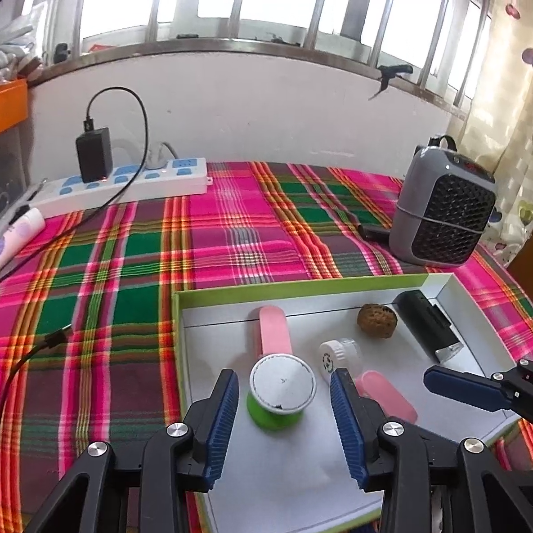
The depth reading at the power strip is 293 mm.
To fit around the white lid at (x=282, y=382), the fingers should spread 33 mm.
